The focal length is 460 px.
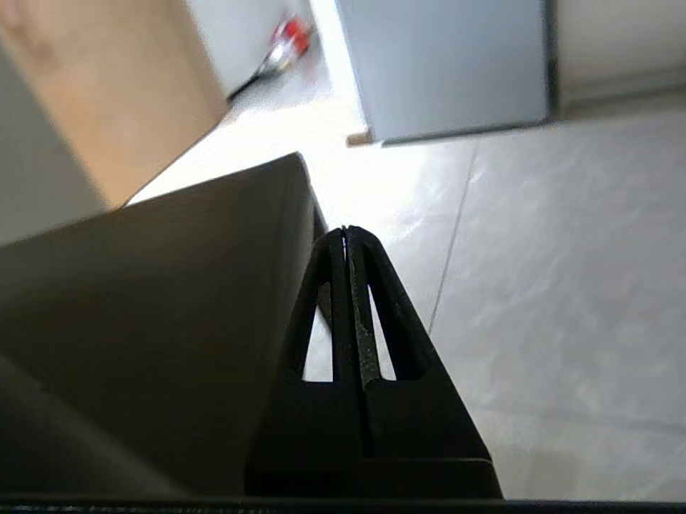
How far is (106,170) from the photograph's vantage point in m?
1.952

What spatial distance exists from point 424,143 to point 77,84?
1.411 m

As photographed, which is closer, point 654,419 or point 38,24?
point 654,419

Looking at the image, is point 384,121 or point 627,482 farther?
point 384,121

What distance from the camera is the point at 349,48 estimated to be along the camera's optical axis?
1.537 metres

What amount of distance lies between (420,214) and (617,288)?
0.517 metres

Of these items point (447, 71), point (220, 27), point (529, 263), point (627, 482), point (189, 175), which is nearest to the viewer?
point (627, 482)

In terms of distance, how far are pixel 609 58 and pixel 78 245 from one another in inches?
60.39

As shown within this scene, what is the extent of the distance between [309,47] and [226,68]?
809 mm

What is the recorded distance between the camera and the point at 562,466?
660mm

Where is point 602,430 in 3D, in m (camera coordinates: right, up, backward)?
(0.373, -0.252, -0.688)

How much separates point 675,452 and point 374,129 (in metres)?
1.320

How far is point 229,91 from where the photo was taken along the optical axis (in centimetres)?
286.4

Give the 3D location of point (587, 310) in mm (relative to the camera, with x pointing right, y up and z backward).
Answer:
(444, -97, -870)

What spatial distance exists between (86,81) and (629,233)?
1.987 metres

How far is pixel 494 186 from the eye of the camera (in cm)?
129.0

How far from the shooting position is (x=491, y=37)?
138.5 cm

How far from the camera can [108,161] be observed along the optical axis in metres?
1.964

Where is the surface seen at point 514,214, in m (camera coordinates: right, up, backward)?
(0.418, 0.104, -1.163)

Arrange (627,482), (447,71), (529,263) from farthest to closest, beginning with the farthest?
(447,71)
(529,263)
(627,482)

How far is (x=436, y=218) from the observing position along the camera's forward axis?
4.054 feet

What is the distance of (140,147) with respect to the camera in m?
2.117

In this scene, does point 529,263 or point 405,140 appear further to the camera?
point 405,140
